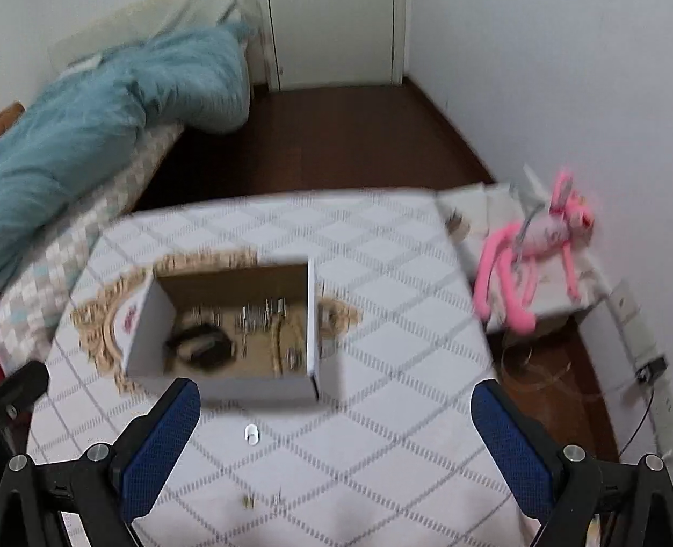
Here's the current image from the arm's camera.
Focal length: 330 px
the surface at x=363, y=172 depth value	132.9 cm
distance from the surface at x=71, y=135 to the surface at x=171, y=328	46.9 cm
which nearer the surface at x=407, y=66 vs the surface at x=497, y=479	the surface at x=497, y=479
distance camera to the surface at x=444, y=432	27.2 cm
